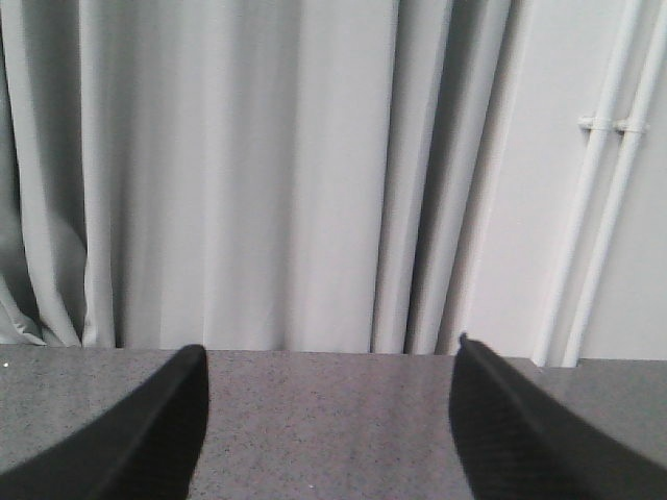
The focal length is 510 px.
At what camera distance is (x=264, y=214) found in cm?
65.9

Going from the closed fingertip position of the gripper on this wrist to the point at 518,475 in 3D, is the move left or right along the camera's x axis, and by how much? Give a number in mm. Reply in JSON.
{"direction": "right", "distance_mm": 29}

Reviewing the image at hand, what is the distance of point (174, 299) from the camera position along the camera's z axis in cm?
69.8

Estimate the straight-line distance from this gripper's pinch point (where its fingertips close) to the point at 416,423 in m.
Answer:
0.516

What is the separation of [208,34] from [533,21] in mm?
379

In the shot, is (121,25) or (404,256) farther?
(404,256)

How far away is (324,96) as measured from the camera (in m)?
0.628

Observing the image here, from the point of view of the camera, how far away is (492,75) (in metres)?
0.634

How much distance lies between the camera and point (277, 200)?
665 mm

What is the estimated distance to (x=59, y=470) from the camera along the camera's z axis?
0.068 metres

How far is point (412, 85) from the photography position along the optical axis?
62.1 cm

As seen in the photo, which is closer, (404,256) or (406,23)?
(406,23)

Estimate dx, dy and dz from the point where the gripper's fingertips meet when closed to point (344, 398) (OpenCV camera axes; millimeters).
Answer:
(8, 163, 506)

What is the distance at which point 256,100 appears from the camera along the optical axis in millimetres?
619

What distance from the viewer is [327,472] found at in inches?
19.83

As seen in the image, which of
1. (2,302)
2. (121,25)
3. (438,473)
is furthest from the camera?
(2,302)

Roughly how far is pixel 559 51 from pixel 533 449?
2.126ft

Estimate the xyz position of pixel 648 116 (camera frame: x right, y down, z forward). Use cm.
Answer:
(38.9, -15.3, 64.2)

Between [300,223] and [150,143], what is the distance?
0.213 m

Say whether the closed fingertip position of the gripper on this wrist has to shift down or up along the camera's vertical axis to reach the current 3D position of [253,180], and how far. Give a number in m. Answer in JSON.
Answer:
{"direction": "up", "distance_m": 0.105}

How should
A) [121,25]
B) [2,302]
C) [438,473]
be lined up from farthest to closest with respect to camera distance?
[2,302], [121,25], [438,473]

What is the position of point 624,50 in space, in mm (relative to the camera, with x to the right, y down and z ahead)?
(340, -223, 609)

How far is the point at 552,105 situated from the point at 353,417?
0.452 m

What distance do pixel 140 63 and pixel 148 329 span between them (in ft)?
1.148

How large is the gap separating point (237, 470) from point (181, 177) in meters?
0.353

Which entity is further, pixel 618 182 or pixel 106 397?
pixel 618 182

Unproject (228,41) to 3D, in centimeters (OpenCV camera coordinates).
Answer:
(-12.3, -22.5, 58.3)
